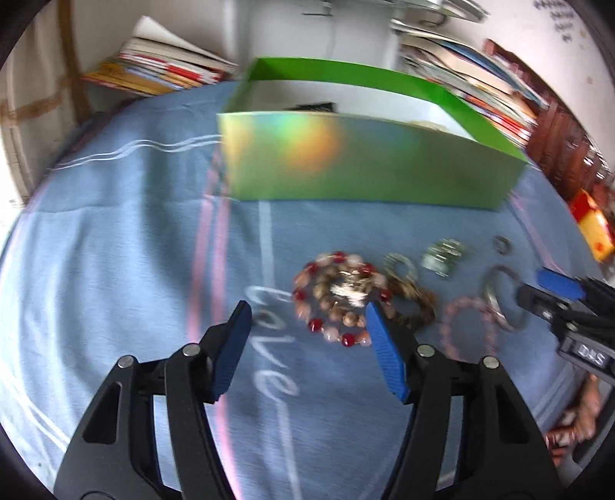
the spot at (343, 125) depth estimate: 12.7 centimeters
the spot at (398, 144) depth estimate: 13.8 centimeters
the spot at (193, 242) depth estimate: 15.1 centimeters
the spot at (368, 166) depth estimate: 15.5 centimeters
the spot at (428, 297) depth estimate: 13.5 centimeters
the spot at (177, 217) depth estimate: 16.2 centimeters
